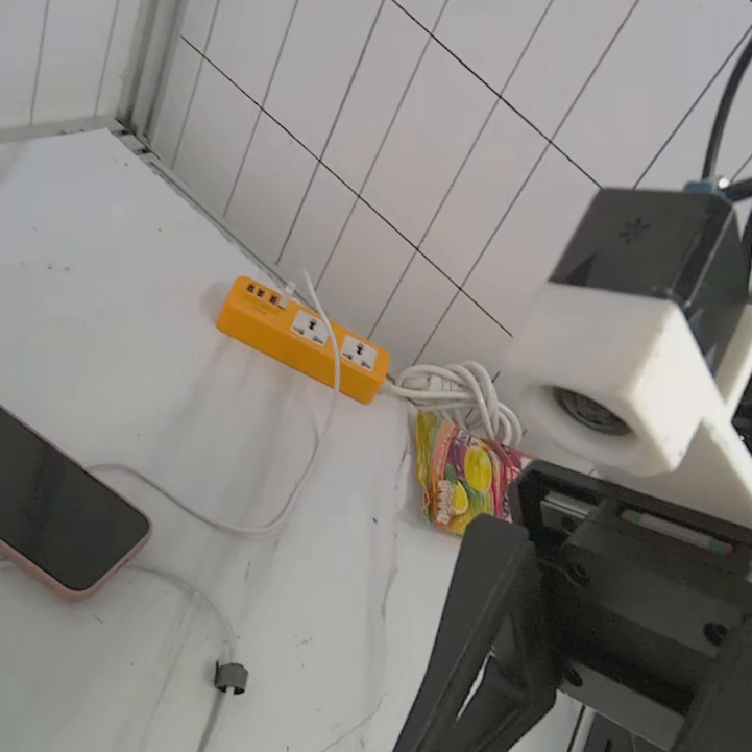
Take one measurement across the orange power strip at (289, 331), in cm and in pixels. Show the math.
True span: about 15.5 cm
Opposite edges: (226, 299), (384, 380)
Apparent span = sqrt((384 - 226)^2 + (380 - 299)^2) = 178 px
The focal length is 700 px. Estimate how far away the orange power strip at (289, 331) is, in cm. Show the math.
Depth = focal length * true span / apparent span = 700 * 15.5 / 178 = 61.0 cm
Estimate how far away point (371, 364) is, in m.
0.66
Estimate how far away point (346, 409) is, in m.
0.66
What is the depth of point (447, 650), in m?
0.17
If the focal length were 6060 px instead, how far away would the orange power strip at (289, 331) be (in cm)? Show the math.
Depth = focal length * true span / apparent span = 6060 * 15.5 / 178 = 527.7 cm
